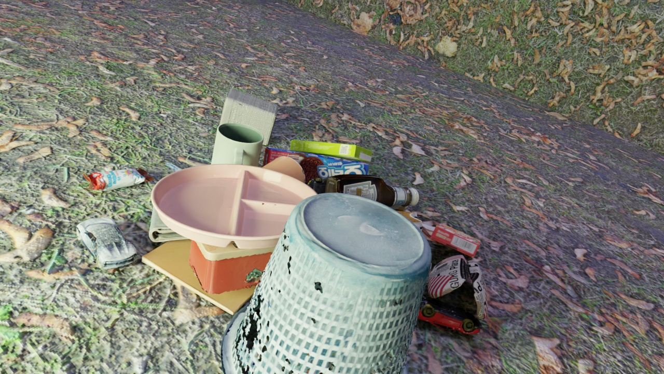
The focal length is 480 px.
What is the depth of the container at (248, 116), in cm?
106.6
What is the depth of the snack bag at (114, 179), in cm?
76.8
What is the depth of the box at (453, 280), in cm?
72.3
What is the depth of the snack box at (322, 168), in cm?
94.7
